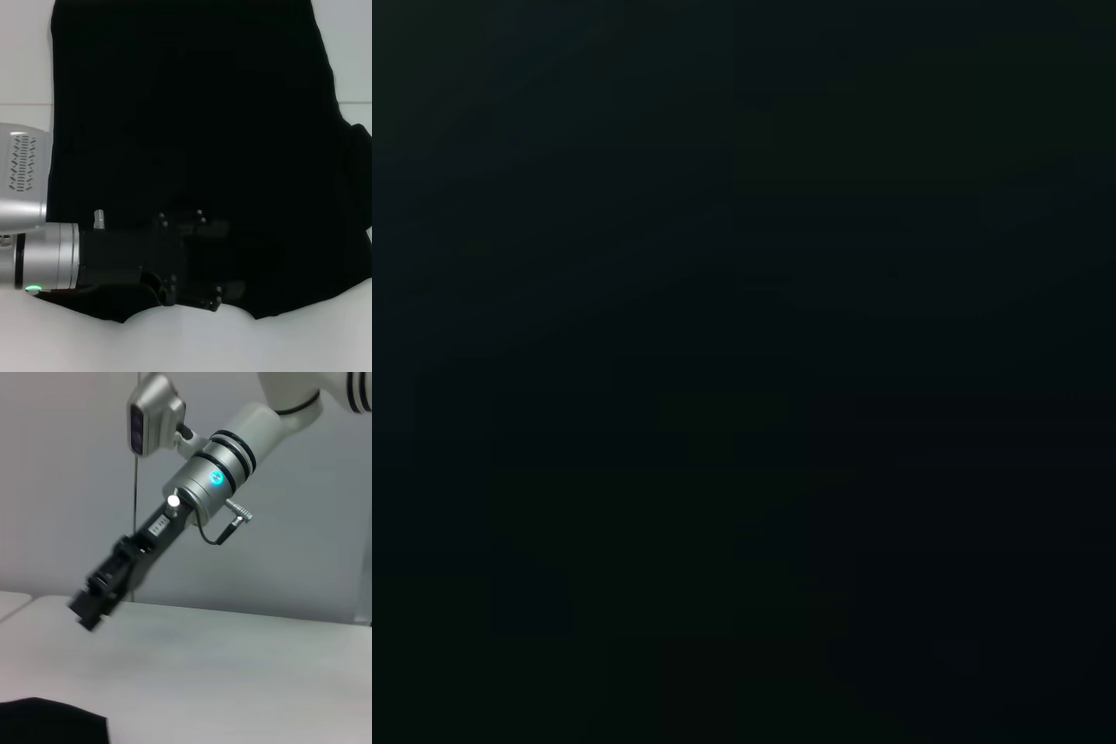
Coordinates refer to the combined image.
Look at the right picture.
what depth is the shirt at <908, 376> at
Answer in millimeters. 429 mm.
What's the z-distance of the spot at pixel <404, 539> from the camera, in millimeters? 495 mm.
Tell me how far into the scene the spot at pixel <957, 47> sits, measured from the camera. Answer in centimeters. 47.3 cm.
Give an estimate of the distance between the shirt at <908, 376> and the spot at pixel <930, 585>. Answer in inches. 1.9 in.
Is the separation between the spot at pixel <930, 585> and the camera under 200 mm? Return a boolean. False
